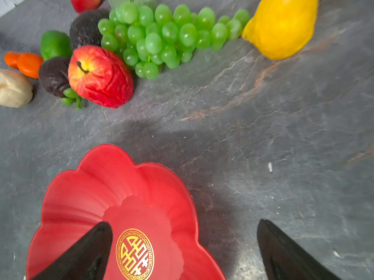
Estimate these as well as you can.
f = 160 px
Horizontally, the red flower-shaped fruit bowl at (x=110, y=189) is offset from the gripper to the left.
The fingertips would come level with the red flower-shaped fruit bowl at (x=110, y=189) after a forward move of 10.0cm.
